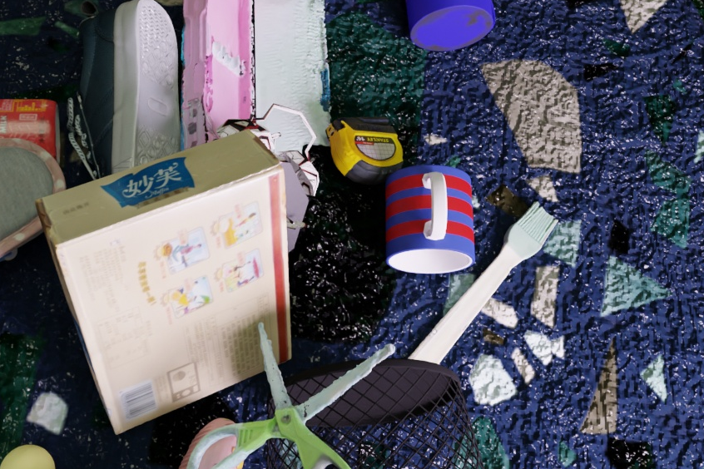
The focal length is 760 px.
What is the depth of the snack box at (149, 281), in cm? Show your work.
Opposite edges: (145, 164), (220, 391)
Physical size ~ 17.2 cm
Size in the image = sqrt((220 - 145)**2 + (391 - 164)**2) = 239 px
Depth = focal length * physical size / size in the image = 760 * 17.2 / 239 = 54.7 cm
